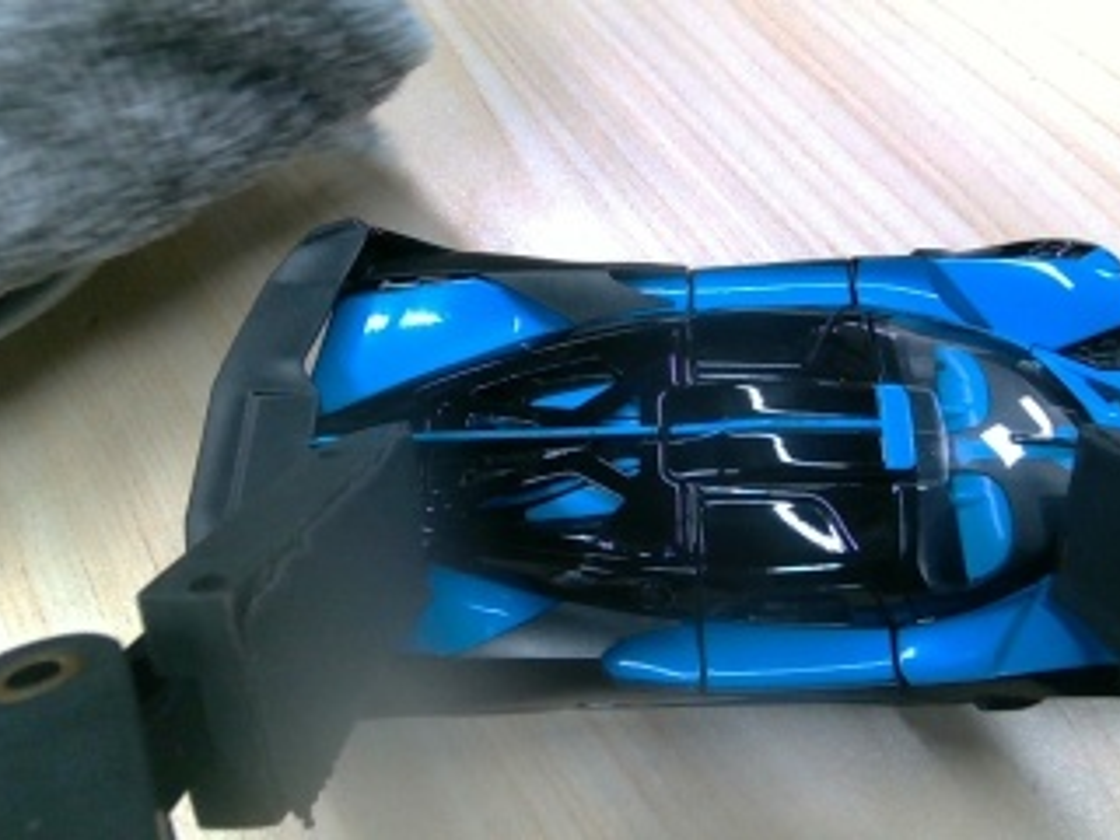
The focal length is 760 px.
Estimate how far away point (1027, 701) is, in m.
0.097
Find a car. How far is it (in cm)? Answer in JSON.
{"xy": [747, 449], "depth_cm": 9.4}
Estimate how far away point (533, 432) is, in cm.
9.9
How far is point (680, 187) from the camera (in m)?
0.153
